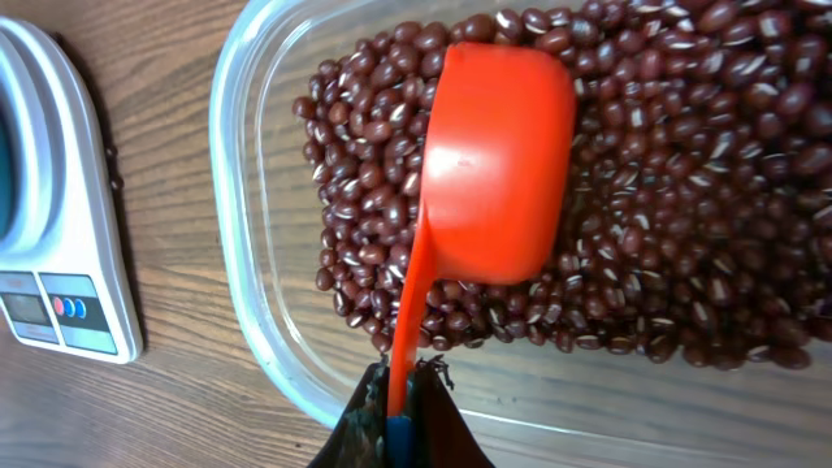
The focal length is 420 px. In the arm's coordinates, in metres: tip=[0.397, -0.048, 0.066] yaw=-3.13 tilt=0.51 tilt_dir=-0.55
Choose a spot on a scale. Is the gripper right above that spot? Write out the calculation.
Scale: at (68, 307)
Where the gripper would land: (465, 328)
Gap right in the image ≈ -0.282 m
Gap up in the image ≈ -0.047 m, after correcting for the viewing angle (in raw pixels, the point is above the landing spot)
Image right, in the arm's axes = (cos(yaw), sin(yaw)) = (cos(-3.13), sin(-3.13)) = (-1.000, -0.012)
Image up, in the arm's axes = (-sin(yaw), cos(yaw)) = (0.012, -1.000)
Move = gap right × image right + gap up × image up = -0.282 × (-1.000, -0.012) + (-0.047) × (0.012, -1.000) = (0.281, 0.050) m
Goal = tip + move = (0.397, -0.048) + (0.281, 0.050) = (0.678, 0.002) m
Length of the move = √(0.281² + 0.050²) = 0.285 m
Lined up (within 0.02 m)? 0.285 ≥ 0.02, so no
